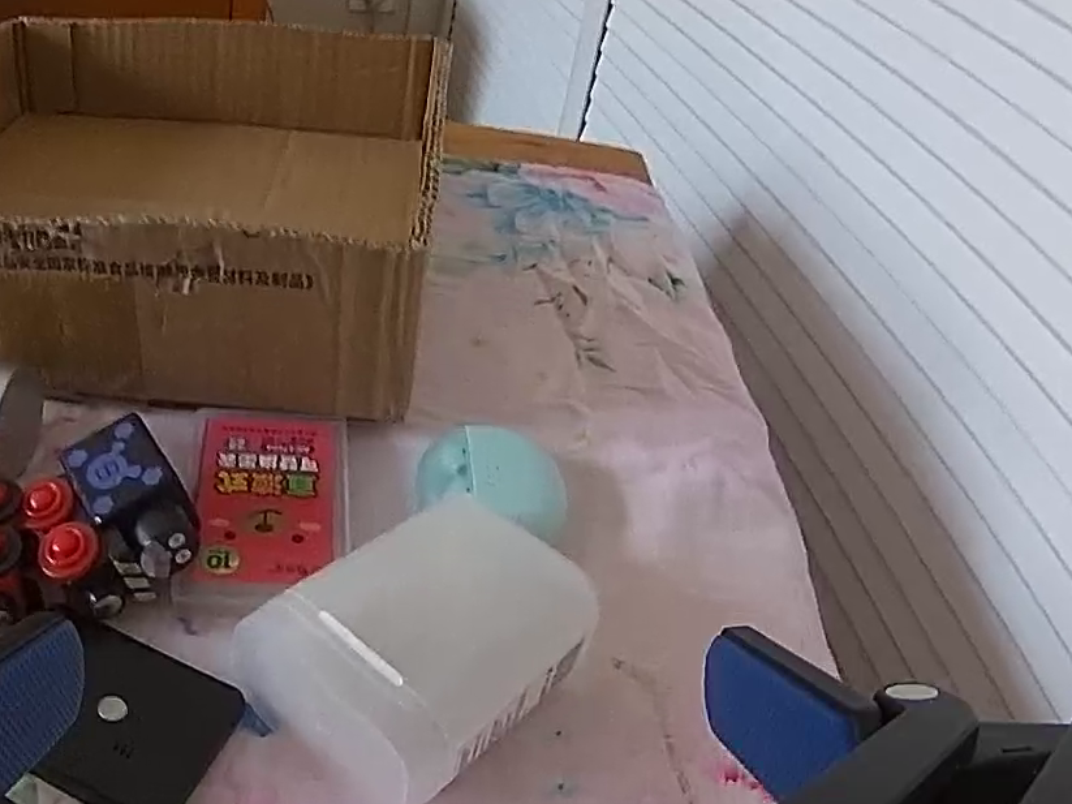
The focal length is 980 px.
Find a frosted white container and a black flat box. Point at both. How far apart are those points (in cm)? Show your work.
Frosted white container: at (418, 645), depth ≈ 24.0 cm
Black flat box: at (138, 730), depth ≈ 24.7 cm
Offset in the image plane ≈ 8.0 cm
Depth offset = 24.7 - 24.0 = 0.7 cm
Total distance = √(offset in the image plane² + depth offset²) = √(8.0² + 0.7²) = 8.0 cm
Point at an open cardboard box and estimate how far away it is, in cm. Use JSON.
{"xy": [119, 254], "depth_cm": 31.4}
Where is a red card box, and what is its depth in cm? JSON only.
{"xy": [271, 515], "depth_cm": 31.4}
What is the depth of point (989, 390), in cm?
41.2
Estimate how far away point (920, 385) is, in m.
0.463
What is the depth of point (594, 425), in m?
0.374
